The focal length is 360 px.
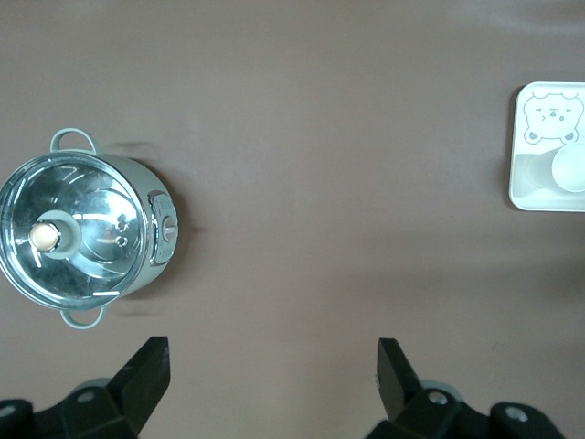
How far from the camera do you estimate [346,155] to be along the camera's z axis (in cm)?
63.6

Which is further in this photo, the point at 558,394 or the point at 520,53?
the point at 558,394

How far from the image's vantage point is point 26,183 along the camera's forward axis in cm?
52.7

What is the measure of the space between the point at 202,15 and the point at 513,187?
63.1cm

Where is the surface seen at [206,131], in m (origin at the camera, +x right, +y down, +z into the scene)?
(-0.162, -0.167, 0.642)

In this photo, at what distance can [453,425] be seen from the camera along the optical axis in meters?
0.095

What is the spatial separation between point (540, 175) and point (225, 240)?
21.91 inches

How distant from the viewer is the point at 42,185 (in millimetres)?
546

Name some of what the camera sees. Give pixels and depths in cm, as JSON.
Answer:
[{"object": "tray", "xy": [523, 183], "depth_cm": 62.3}, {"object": "cup", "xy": [571, 169], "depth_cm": 54.3}]

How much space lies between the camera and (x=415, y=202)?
638 millimetres

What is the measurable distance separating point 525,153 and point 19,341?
1012 mm

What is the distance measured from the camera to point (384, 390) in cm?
13.5

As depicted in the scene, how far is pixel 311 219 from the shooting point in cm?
64.8

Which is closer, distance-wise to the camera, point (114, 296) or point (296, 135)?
point (114, 296)

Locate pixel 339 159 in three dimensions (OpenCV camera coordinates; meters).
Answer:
(0.079, -0.115, 0.637)

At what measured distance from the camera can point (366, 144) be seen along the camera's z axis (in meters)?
0.633

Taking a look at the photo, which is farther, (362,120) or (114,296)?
(362,120)

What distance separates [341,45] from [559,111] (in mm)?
400
